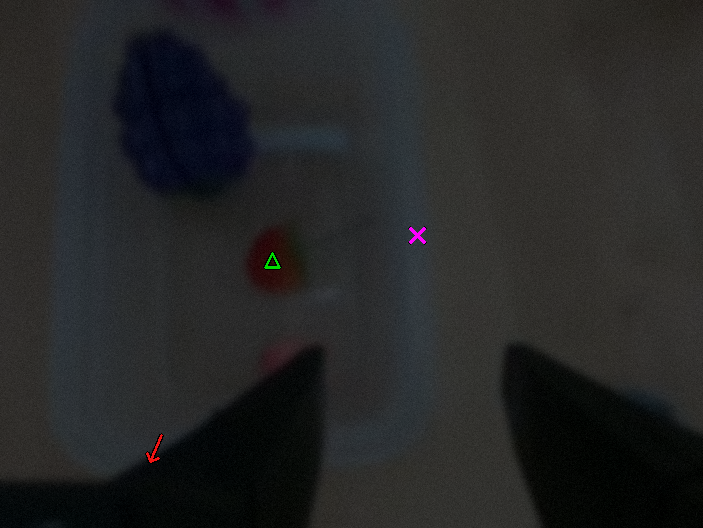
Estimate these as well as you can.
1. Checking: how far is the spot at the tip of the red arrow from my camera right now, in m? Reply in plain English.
The spot at the tip of the red arrow is at a depth of 0.063 m.
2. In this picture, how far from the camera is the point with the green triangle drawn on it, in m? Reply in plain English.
From the lens, the point with the green triangle drawn on it is about 0.216 m away.
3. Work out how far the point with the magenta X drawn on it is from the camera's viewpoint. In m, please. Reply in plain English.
The estimated depth of the point with the magenta X drawn on it from the camera is 0.241 m.
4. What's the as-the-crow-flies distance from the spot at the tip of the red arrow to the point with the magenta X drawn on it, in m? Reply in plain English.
The distance of the spot at the tip of the red arrow from the point with the magenta X drawn on it is about 0.189 m.
